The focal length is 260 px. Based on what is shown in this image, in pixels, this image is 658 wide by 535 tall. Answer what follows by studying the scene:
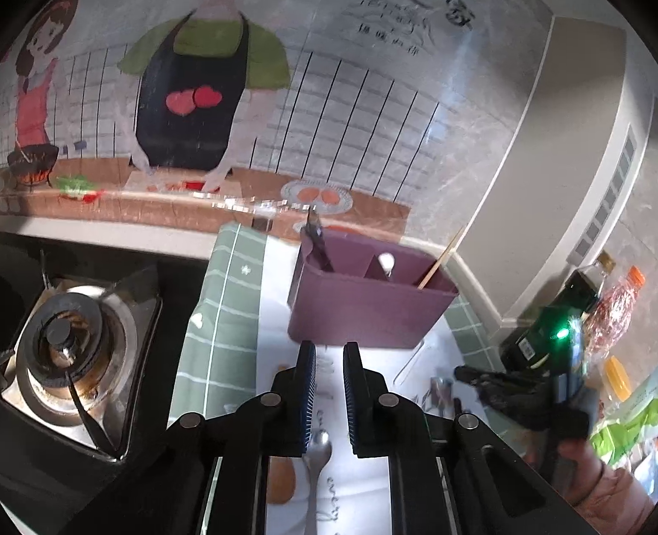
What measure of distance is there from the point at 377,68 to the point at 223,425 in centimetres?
41.4

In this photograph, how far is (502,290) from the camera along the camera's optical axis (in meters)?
0.390

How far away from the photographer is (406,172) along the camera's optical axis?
406mm

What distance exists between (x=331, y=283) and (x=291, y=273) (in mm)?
155

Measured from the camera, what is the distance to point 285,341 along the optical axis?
294 millimetres

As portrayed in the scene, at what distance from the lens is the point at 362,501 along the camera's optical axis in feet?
0.549

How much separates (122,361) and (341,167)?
0.389 meters

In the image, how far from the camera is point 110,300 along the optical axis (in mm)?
234

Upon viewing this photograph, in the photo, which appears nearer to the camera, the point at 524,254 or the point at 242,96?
the point at 242,96

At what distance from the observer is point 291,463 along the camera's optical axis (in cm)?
18.4

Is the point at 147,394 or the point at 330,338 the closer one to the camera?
the point at 147,394

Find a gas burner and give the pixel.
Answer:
[66,337]

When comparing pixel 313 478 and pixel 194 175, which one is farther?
pixel 194 175

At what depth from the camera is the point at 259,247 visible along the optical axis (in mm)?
399

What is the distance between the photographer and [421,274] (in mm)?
350

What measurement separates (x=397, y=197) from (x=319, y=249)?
223mm

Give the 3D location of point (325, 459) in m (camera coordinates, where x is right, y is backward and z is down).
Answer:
(-0.003, -0.197, 0.178)

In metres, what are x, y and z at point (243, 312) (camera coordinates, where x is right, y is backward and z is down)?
(-0.103, -0.301, 0.053)
